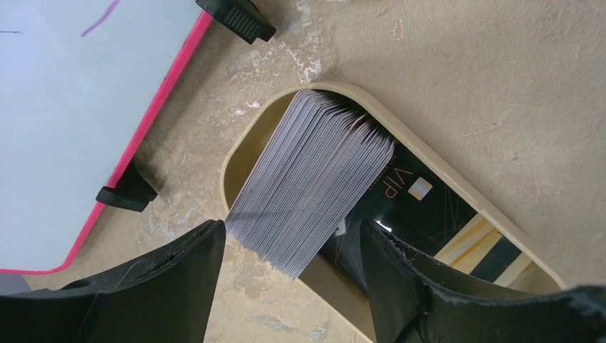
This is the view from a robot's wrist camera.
the depth at the tin at column 457, row 186? I need it in centimetres. Format: JSON
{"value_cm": 13.8}
Is the gap between the camera and the cards at column 315, row 179 smaller than 20 cm? Format: JSON
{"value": true}
I need to know which of pixel column 402, row 158 and pixel column 246, row 253 is farther from the camera. Format: JSON
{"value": "pixel column 246, row 253"}
